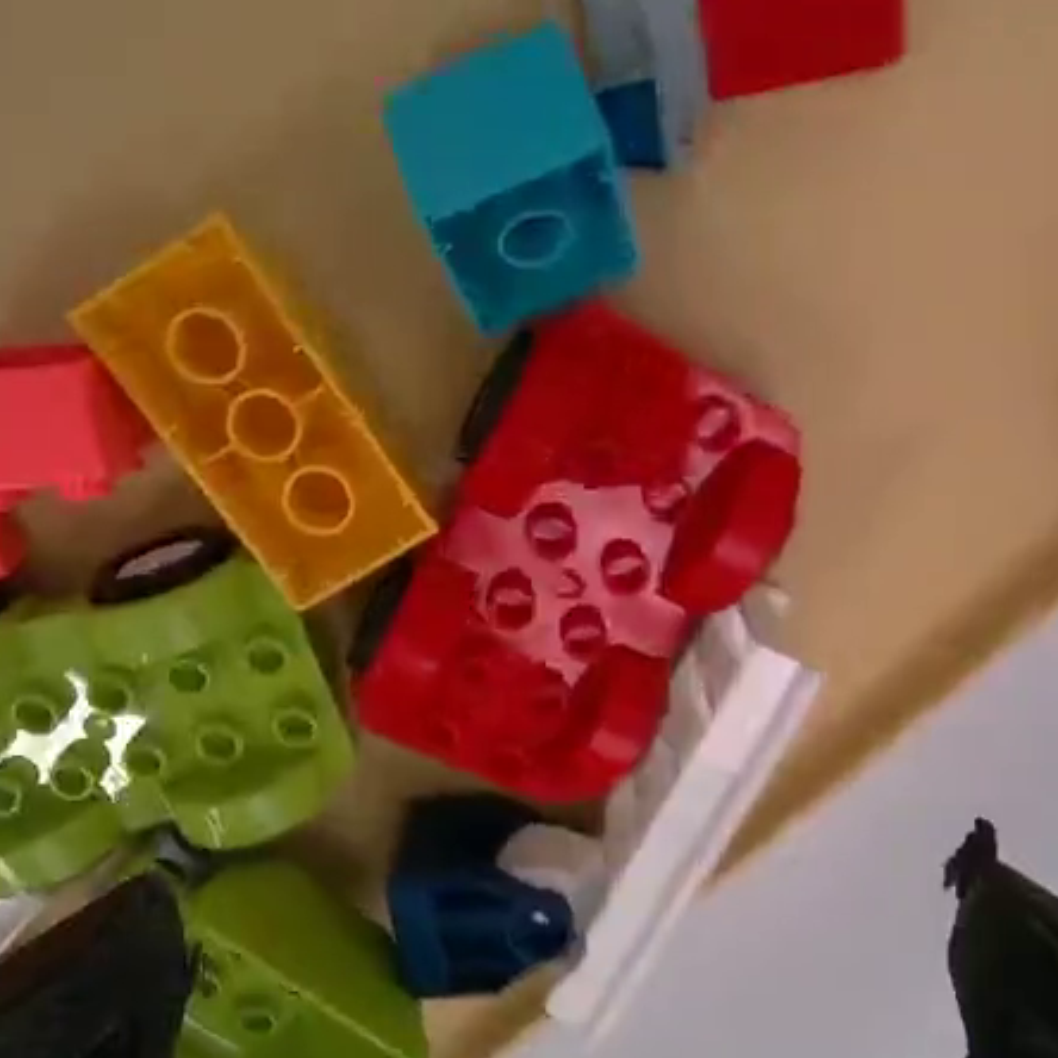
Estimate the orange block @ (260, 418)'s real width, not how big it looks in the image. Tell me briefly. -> Close to 3.3 cm.
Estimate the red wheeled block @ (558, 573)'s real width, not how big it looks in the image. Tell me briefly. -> Close to 5.3 cm.
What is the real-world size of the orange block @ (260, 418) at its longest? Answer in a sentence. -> It comes to about 6.5 cm.
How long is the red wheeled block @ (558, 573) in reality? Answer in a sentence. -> It's 9.4 cm long.
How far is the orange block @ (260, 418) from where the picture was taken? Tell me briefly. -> 16.6 cm.
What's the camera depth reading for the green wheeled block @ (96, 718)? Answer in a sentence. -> That's 18.5 cm.
